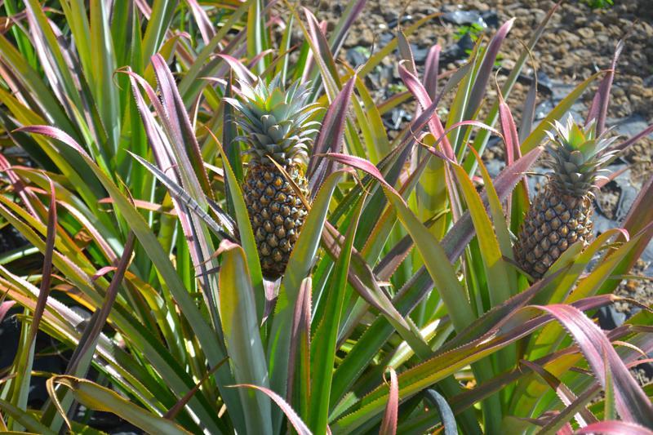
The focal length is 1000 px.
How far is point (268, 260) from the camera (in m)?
1.380
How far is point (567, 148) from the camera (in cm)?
135.1
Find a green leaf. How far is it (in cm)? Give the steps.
Pixel: (292, 288)
Opposite edges: (275, 425), (329, 175)
Span in the image = √((329 − 275)² + (425 − 175)²) = 256 px
Real span ≈ 32.4 cm
Distance = focal length × real span / span in the image = 1000 × 32.4 / 256 = 126.6 cm
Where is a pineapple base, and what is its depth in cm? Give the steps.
Pixel: (274, 213)
Opposite edges: (271, 162), (277, 277)
Span in the image = √((277 − 271)² + (277 − 162)²) = 115 px
Real span ≈ 15.5 cm
Distance = focal length × real span / span in the image = 1000 × 15.5 / 115 = 134.8 cm
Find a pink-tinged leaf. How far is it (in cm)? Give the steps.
Pixel: (46, 264)
Opposite edges: (28, 346), (51, 179)
Span in the image = √((51 − 28)² + (346 − 179)²) = 169 px
Real span ≈ 21.1 cm
Distance = focal length × real span / span in the image = 1000 × 21.1 / 169 = 124.9 cm
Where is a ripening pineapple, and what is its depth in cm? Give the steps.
Pixel: (262, 178)
Opposite edges: (275, 277), (277, 77)
Span in the image = √((277 − 275)² + (277 − 77)²) = 200 px
Real span ≈ 26.9 cm
Distance = focal length × real span / span in the image = 1000 × 26.9 / 200 = 134.5 cm
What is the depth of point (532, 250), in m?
1.391
